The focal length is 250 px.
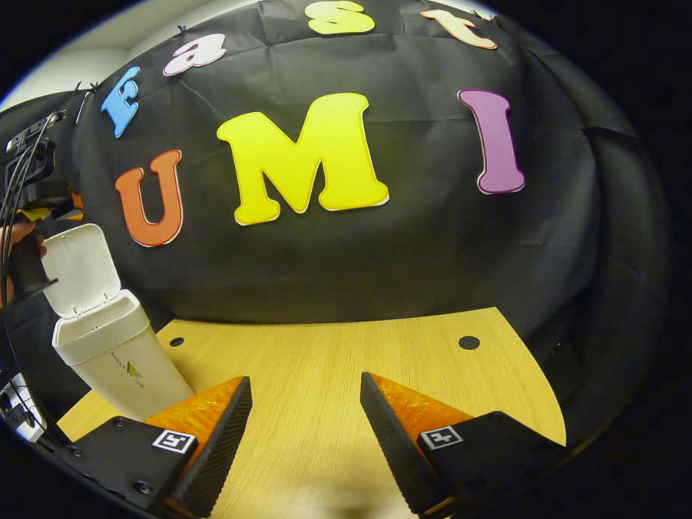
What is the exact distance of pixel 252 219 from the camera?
0.551 m

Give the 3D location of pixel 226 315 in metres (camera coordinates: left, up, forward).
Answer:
(0.377, -0.202, 0.696)

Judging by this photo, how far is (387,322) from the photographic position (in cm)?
69.3

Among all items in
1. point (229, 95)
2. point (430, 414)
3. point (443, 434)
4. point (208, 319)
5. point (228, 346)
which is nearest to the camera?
point (443, 434)

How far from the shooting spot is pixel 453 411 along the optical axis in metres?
0.089

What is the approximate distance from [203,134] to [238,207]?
0.253m

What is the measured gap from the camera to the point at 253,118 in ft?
1.514

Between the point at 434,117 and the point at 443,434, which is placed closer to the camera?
the point at 443,434

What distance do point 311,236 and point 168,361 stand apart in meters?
0.447

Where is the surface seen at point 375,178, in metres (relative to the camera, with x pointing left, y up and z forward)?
(-0.070, 0.199, 0.507)

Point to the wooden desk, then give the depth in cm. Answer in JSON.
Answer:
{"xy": [351, 369], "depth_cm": 51.2}

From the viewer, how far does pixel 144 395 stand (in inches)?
10.98

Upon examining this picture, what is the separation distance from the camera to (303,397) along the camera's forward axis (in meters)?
0.431

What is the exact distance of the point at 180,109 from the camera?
43.9 centimetres

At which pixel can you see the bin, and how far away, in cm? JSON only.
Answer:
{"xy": [120, 361], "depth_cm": 25.2}

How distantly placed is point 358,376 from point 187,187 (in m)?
0.680

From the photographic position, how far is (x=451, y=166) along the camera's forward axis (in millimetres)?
486

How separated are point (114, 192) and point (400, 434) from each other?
939mm

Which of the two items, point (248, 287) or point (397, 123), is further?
point (248, 287)
